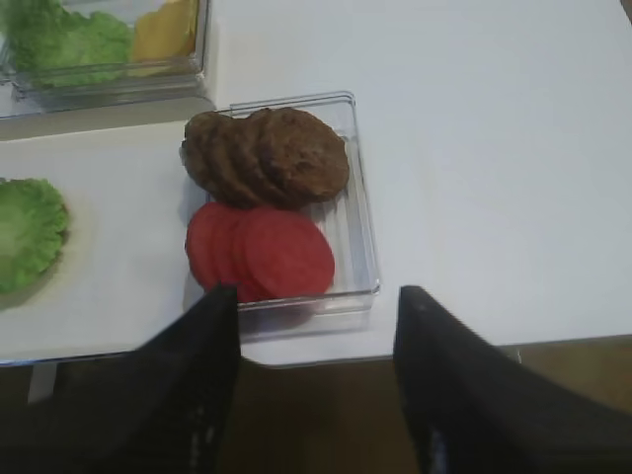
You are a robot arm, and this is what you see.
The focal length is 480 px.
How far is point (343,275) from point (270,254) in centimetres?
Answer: 7.1cm
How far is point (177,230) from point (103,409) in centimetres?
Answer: 39.0cm
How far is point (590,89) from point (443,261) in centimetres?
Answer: 23.3cm
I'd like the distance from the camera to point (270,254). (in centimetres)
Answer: 37.0cm
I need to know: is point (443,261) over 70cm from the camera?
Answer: No
